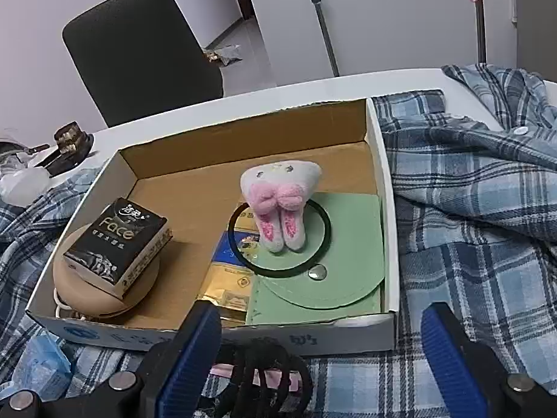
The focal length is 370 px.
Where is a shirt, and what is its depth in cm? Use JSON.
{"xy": [531, 242], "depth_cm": 19.0}
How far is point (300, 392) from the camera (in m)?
0.164
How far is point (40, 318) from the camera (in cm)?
19.0
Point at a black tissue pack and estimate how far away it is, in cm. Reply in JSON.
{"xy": [119, 246], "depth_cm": 21.6}
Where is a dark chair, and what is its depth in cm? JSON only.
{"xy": [143, 48], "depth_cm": 93.5}
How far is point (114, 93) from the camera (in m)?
0.998
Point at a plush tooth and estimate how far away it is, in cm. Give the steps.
Location: (283, 200)
Opposite edges: (280, 161), (280, 251)
Apparent size = 251 - 161 = 90 px
Actual size ≈ 5.0 cm
Depth = focal length × actual size / apparent size = 370 × 5.0 / 90 = 20.6 cm
